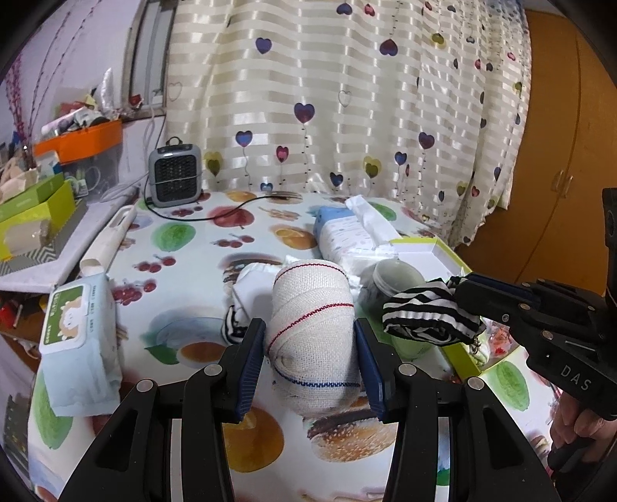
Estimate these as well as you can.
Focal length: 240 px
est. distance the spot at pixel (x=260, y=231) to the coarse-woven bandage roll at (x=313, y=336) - 349 mm
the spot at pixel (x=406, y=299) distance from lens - 167 mm
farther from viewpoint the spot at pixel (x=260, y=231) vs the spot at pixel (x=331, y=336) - the spot at pixel (x=260, y=231)
